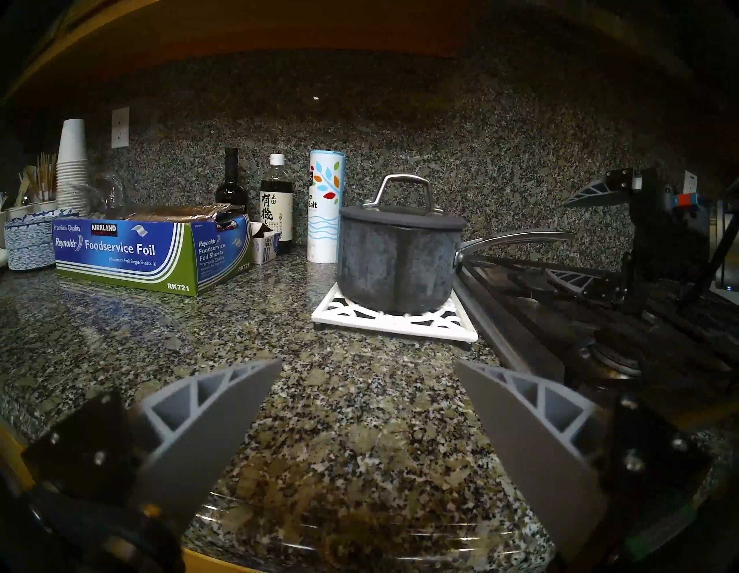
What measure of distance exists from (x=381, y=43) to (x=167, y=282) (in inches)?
23.94

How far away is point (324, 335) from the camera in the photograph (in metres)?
0.292

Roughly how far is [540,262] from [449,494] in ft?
2.083

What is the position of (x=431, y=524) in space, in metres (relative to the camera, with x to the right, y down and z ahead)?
(0.031, 0.117, 0.123)

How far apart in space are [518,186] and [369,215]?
51.7 centimetres

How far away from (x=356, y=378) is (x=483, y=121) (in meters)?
0.630

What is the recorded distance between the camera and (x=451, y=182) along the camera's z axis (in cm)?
63.2

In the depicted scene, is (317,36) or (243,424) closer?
(243,424)

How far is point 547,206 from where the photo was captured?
0.636 metres

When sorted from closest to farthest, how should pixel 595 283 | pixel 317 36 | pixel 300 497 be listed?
pixel 300 497 → pixel 595 283 → pixel 317 36

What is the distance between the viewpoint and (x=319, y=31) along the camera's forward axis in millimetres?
480

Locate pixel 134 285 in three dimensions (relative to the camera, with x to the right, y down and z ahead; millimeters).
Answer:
(-332, -2, 356)

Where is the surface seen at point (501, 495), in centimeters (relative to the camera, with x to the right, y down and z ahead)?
(7.4, 11.5, 13.8)

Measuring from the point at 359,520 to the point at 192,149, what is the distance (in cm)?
80.4

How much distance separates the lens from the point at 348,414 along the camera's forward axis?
0.192 meters

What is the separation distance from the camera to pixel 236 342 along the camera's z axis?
0.263m

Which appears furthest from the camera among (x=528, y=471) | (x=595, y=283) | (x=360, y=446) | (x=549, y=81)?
(x=549, y=81)

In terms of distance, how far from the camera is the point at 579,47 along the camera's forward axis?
1.633ft

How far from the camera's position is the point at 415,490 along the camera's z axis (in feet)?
0.462

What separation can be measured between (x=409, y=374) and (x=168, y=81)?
2.830 ft

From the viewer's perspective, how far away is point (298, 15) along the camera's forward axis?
0.424 metres

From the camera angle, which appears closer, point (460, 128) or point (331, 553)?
point (331, 553)
